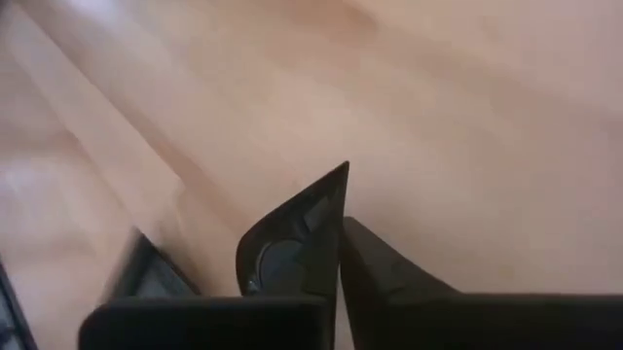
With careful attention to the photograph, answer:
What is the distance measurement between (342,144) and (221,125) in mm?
82

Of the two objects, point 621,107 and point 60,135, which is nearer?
point 621,107

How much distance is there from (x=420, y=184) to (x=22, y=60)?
431 mm

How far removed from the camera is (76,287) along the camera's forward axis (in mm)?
243

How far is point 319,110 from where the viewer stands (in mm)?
166

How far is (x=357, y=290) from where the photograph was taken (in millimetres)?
79

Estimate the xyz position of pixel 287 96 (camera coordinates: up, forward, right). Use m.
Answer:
(0.045, 0.176, -0.012)

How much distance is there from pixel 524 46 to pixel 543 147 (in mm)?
42

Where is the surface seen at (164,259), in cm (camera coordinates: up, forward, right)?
(-5.0, 19.5, -8.9)

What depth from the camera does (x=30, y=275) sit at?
0.908 ft

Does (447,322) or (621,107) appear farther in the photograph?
(621,107)

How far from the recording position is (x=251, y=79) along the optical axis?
0.189 metres

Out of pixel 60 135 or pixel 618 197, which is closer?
pixel 618 197

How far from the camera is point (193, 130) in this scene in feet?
0.677

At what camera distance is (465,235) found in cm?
12.8

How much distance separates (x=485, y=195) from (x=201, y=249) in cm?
15.4

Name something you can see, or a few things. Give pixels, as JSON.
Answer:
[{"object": "small black plate", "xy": [283, 255]}]

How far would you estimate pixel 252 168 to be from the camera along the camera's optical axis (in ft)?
0.593
